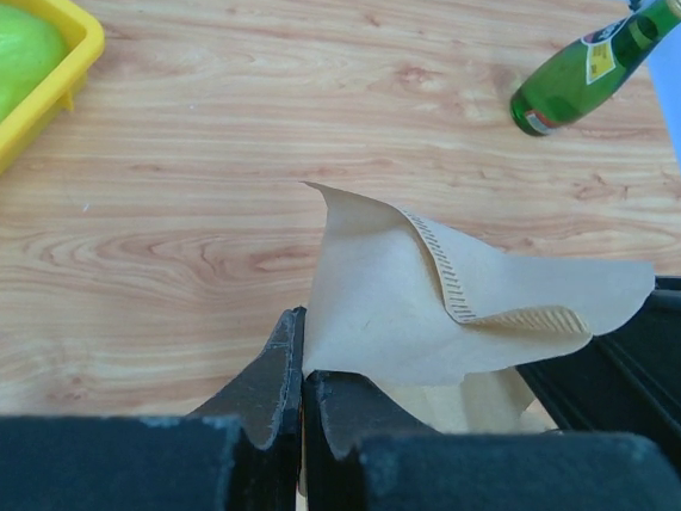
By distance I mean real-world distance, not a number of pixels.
From the spot at pixel (500, 159) to the spot at pixel (647, 297) it is 44 cm.
Between the spot at pixel (191, 271) and the spot at pixel (540, 299), the one that comes first in depth is the spot at pixel (540, 299).
Of the spot at pixel (647, 297) and the spot at pixel (500, 159), the one nearer the lens is the spot at pixel (647, 297).
From the lens, the spot at pixel (347, 115) is about 50 cm away.
The spot at pixel (675, 251) and the spot at pixel (347, 115) are 42 cm apart.
The distance of the spot at pixel (191, 271) from the spot at pixel (540, 299) is about 31 cm.
Along the camera's viewing axis, the spot at pixel (675, 251) is 62 cm out.
The distance between the lens and the spot at pixel (196, 110) is 44 cm.
